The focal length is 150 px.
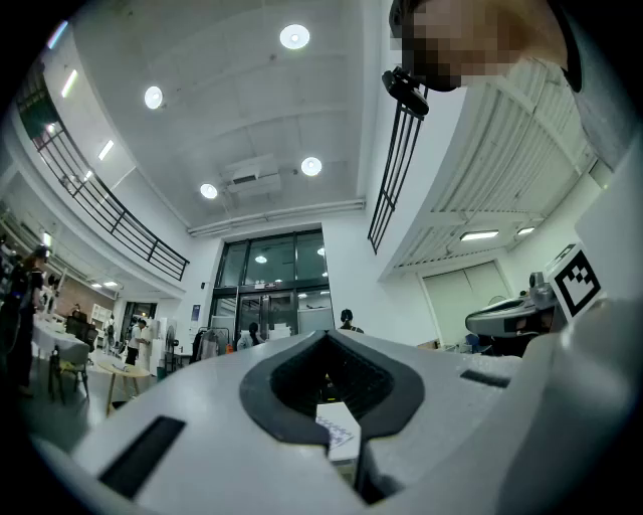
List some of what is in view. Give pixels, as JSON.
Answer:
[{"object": "towel", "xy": [342, 436]}]

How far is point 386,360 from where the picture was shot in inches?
2.54

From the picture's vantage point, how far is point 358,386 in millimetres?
72

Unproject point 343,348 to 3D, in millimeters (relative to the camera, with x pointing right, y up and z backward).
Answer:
(11, -58, -89)

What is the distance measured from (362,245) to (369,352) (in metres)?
4.888

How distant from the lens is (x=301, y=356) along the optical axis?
0.264 ft

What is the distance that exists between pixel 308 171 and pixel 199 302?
5283mm

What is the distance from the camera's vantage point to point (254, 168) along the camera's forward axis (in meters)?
3.802

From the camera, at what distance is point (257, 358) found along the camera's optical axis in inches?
2.78

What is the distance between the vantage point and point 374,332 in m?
3.698

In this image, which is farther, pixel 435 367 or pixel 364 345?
pixel 364 345

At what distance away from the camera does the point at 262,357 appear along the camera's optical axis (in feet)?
0.235

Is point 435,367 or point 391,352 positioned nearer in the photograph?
point 435,367

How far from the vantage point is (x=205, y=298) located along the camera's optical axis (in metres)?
4.043

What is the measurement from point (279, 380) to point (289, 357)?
0.043ft

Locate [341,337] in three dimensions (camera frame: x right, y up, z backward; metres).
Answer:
(0.011, -0.054, -0.096)
